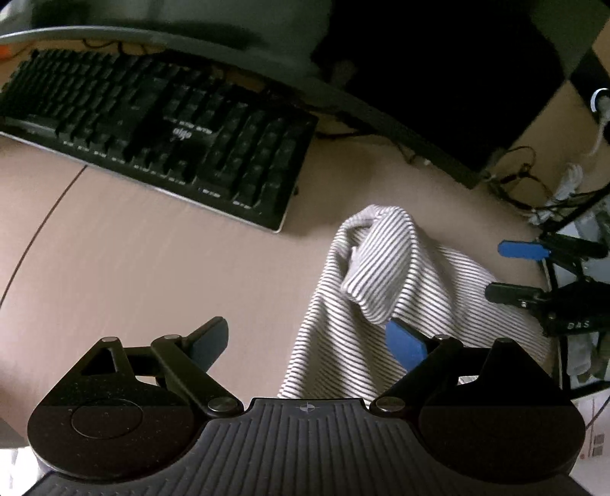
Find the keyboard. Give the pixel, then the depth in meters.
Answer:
(159, 129), 0.217 meters

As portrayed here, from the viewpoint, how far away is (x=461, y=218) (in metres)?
0.380

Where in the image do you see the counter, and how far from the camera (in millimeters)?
[151, 258], 197 millimeters

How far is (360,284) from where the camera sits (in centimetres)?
19.8

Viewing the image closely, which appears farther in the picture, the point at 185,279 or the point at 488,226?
the point at 488,226

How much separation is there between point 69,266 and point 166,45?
219 mm

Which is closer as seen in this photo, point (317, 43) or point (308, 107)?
point (317, 43)

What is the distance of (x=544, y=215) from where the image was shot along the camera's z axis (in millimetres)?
460

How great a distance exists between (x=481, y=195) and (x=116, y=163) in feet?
1.776

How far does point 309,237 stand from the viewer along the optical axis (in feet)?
0.859

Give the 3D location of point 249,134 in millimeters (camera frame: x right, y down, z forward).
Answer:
(-48, -103, 235)

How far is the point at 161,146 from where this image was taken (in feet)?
0.704

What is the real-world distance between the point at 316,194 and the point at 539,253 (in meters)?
0.254

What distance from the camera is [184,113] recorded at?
22.1 cm

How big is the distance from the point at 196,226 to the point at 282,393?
0.145 meters

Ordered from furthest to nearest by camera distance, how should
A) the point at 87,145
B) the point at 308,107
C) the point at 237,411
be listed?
the point at 308,107, the point at 87,145, the point at 237,411

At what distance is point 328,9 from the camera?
0.550 ft

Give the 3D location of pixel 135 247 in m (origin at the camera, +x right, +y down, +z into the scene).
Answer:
(-0.131, -0.003, 0.196)

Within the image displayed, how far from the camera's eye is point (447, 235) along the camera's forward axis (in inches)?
13.63
